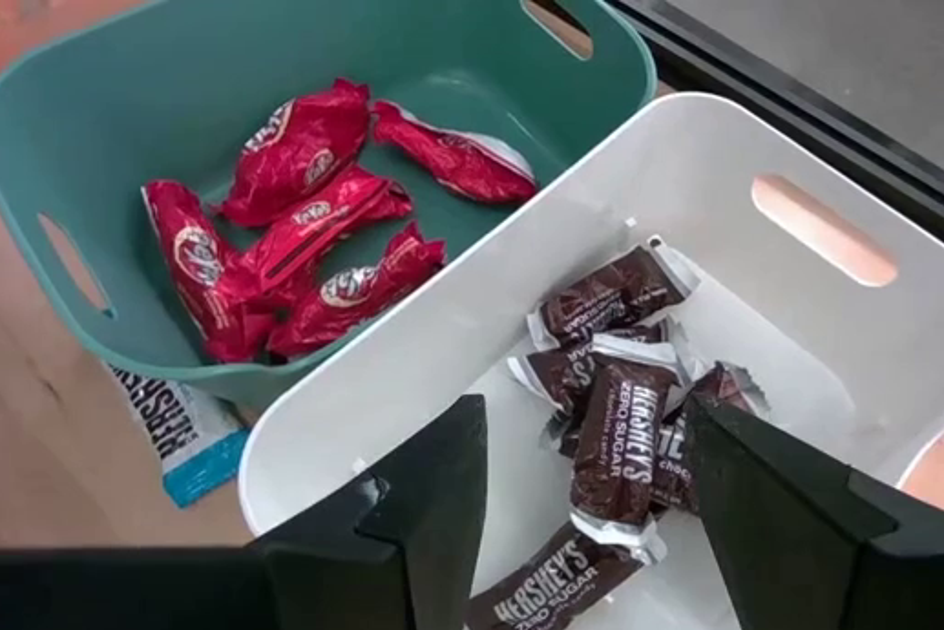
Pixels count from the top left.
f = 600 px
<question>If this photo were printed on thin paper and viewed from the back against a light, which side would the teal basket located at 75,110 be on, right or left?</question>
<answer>Right</answer>
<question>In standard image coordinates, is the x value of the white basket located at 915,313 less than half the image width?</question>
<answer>No</answer>
